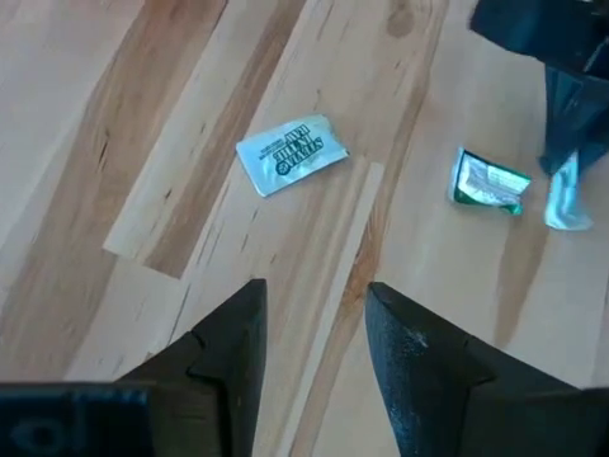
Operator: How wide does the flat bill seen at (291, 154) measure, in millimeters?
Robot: 35
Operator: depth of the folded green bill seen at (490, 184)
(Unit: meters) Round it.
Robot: 0.27
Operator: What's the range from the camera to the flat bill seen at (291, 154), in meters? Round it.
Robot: 0.24
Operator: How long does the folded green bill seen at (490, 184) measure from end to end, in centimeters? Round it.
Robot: 5
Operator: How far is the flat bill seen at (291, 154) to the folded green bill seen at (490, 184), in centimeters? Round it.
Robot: 13
